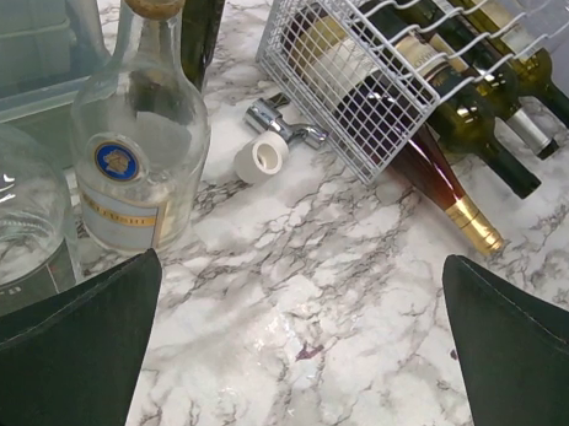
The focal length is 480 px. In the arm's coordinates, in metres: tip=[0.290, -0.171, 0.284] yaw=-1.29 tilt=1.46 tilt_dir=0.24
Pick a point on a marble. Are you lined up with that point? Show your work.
Marble: at (302, 370)
Going straight down, the gripper lands at: (192, 414)
Gap right in the image: about 0.086 m
Gap up in the image: about 0.040 m
Image right, in the arm's axes = (cos(yaw), sin(yaw)) = (cos(-1.29), sin(-1.29)) = (0.277, -0.961)
Image up, in the arm's axes = (-sin(yaw), cos(yaw)) = (0.961, 0.277)
Move = gap right * image right + gap up * image up = 0.086 * (0.277, -0.961) + 0.040 * (0.961, 0.277) = (0.062, -0.072) m
Target = tip + move = (0.290, -0.171) + (0.062, -0.072) = (0.352, -0.243) m
Distance to move = sqrt(0.062^2 + (-0.072)^2) = 0.095 m
Lined up (within 0.02 m)? 0.095 >= 0.02, so no
